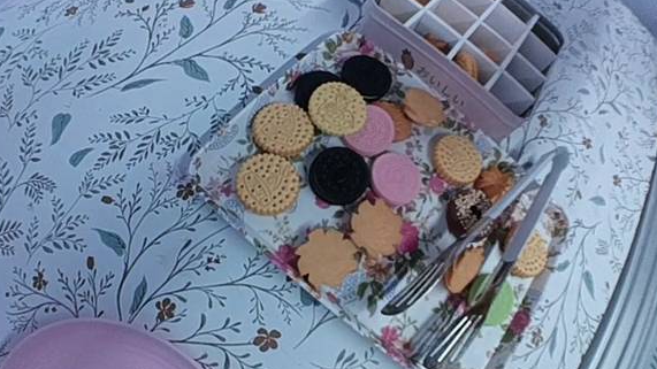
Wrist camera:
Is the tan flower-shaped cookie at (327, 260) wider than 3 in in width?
no
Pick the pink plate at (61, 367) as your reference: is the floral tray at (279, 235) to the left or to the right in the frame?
right
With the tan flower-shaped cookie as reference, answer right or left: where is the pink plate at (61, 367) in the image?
left
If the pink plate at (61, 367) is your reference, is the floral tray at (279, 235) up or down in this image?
up
